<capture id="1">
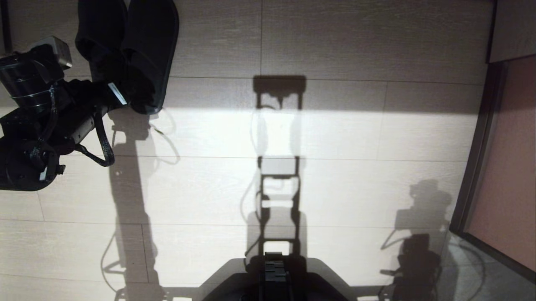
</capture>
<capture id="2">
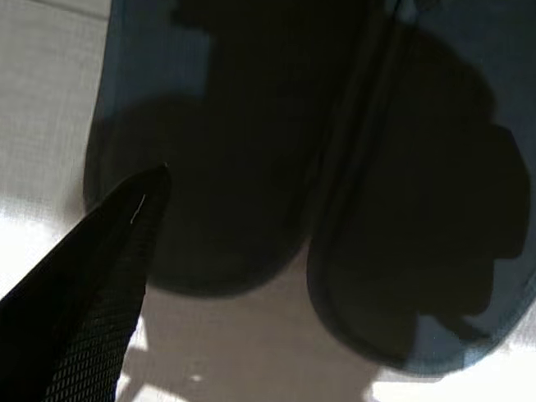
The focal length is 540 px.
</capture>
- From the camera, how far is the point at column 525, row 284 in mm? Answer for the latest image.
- 185 millimeters from the camera.
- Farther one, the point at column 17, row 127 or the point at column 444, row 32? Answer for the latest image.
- It's the point at column 17, row 127.
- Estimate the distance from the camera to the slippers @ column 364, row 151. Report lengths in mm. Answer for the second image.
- I'd say 187 millimeters.
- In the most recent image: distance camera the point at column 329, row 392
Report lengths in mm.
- About 203 millimeters.
